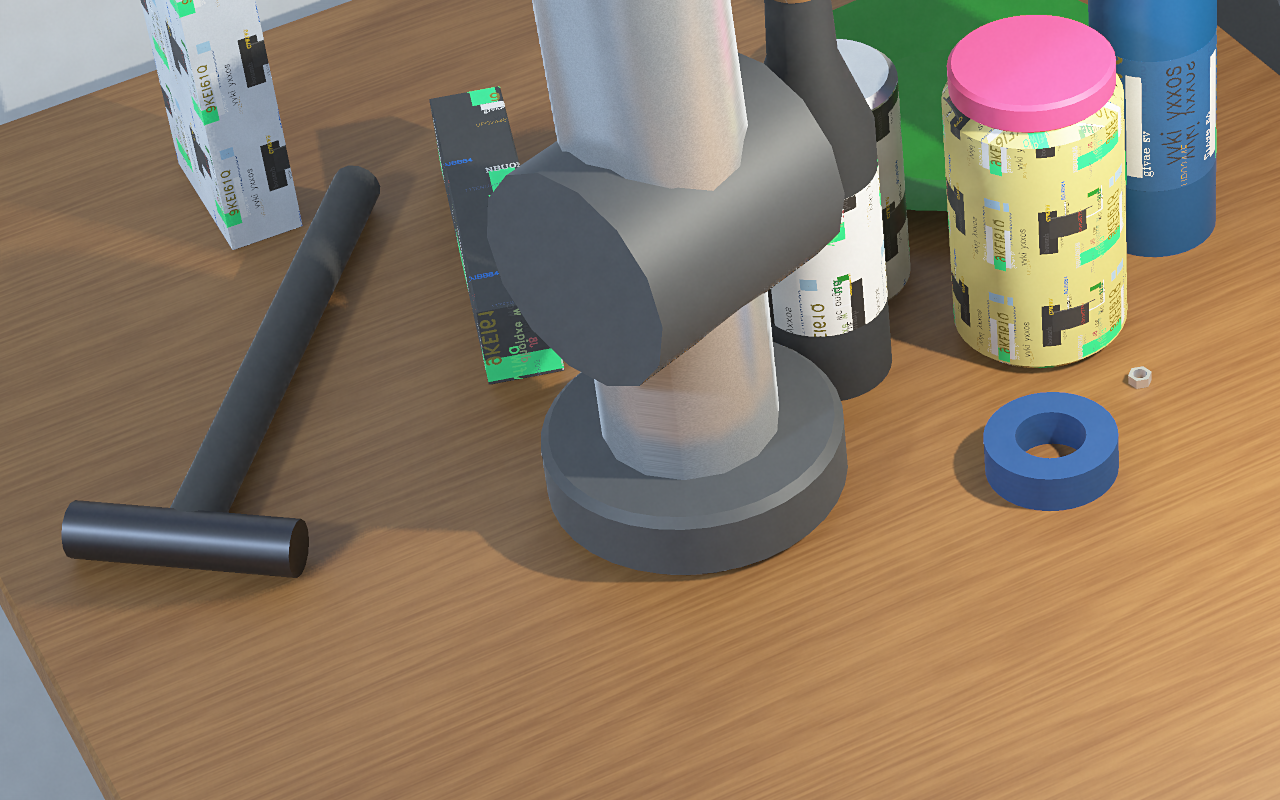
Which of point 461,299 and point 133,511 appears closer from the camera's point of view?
point 133,511

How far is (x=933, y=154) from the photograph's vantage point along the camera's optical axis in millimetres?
1746

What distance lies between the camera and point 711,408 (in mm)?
1501

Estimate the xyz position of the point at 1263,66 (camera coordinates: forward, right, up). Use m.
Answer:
(1.782, 0.325, 0.174)

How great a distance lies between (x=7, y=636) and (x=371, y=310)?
54.2 cm

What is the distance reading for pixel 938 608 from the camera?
4.907 ft

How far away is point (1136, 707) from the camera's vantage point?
1.437 meters

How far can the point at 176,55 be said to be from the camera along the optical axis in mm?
1707

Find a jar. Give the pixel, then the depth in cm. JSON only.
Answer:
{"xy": [1036, 190], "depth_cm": 154.0}

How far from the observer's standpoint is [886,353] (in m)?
1.614

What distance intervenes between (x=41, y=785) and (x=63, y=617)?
695 mm

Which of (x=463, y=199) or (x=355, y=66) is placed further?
(x=355, y=66)

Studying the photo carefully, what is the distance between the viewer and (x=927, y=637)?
4.864 ft

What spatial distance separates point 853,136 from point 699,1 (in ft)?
0.536

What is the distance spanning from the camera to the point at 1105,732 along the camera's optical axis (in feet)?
4.685

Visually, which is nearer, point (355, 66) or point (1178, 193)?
point (1178, 193)

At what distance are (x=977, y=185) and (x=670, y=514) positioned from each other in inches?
8.18

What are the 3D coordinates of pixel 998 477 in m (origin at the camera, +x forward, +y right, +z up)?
(1.541, 0.161, -0.035)
